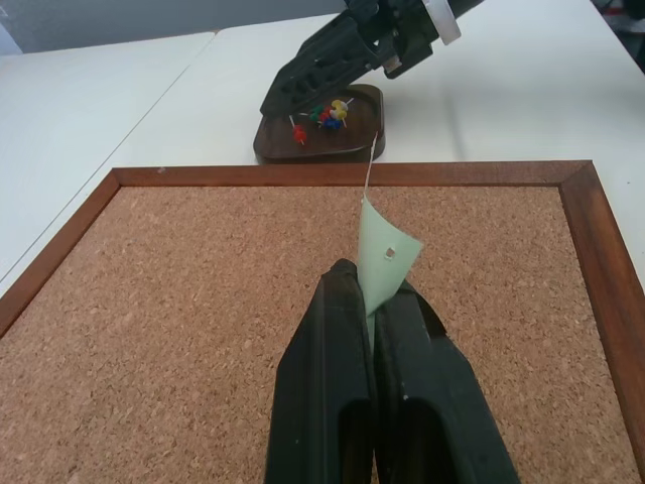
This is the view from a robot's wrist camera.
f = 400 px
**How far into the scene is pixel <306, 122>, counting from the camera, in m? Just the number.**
0.278

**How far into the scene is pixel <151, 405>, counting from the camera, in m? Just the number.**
0.155

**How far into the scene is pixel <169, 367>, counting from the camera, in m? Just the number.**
0.165

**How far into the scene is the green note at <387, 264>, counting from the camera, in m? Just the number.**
0.080

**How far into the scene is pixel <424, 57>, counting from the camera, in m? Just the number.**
0.228

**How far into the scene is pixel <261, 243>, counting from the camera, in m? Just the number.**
0.206

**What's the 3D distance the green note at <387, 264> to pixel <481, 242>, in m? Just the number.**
0.117

